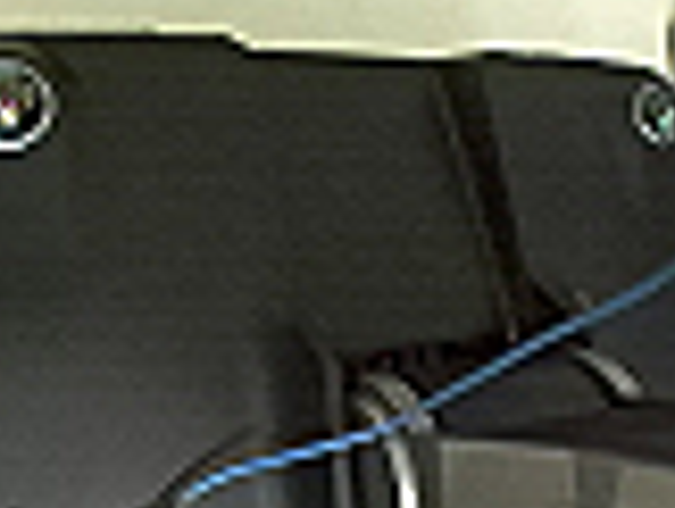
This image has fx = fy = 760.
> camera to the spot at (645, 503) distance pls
29.2 cm
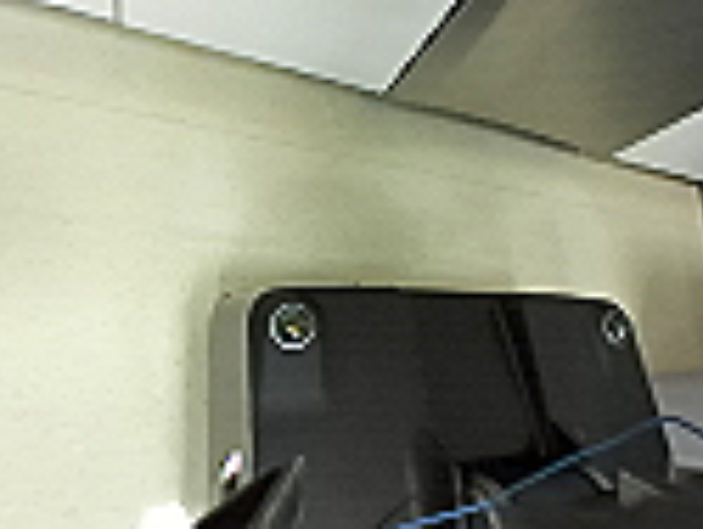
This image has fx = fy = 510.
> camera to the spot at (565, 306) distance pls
79.3 cm
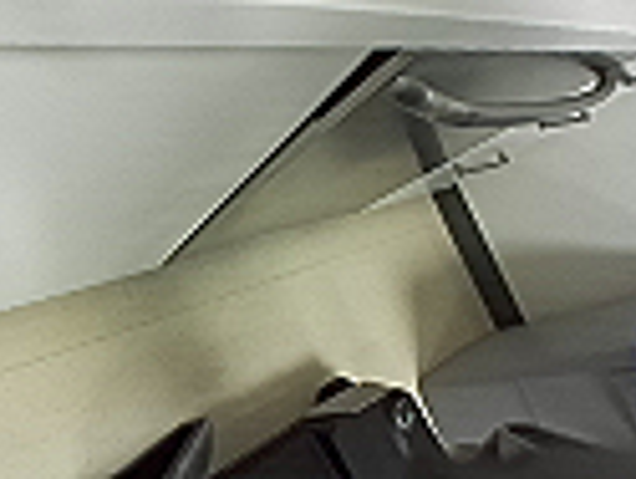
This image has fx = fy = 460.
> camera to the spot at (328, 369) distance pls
123.5 cm
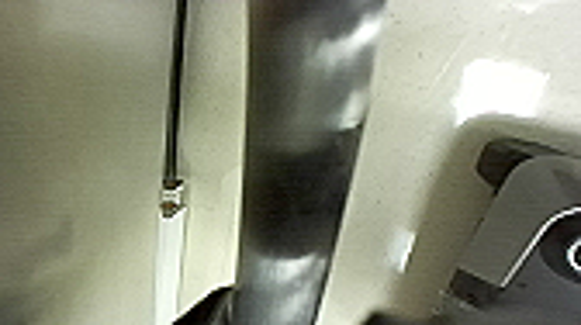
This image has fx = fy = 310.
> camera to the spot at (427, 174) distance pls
68.0 cm
